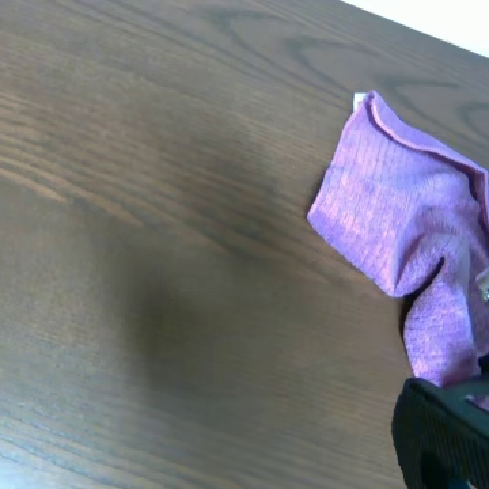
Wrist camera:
To get my fingers lined up with the violet cloth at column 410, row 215, which way and how far do I move sideways?
(1) right by 0.199 metres (2) left by 0.199 metres
-> 1
How far is the violet cloth beyond where the jaws currently end, along the gripper axis?
(1) 0.296 metres (2) 0.563 metres (3) 0.156 metres (4) 0.082 metres
-> 1
